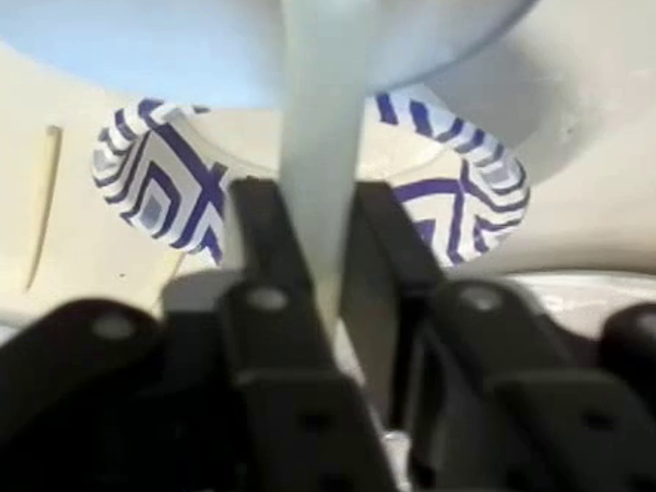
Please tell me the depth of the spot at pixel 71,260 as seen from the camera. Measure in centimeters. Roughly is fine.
57 cm from the camera.
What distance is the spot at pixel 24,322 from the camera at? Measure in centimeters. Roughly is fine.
The camera is 68 cm from the spot at pixel 24,322.
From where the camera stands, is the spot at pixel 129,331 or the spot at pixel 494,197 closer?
The nearer one is the spot at pixel 129,331.
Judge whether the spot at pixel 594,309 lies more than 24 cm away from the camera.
Yes
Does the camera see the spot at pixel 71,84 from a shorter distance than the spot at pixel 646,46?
No
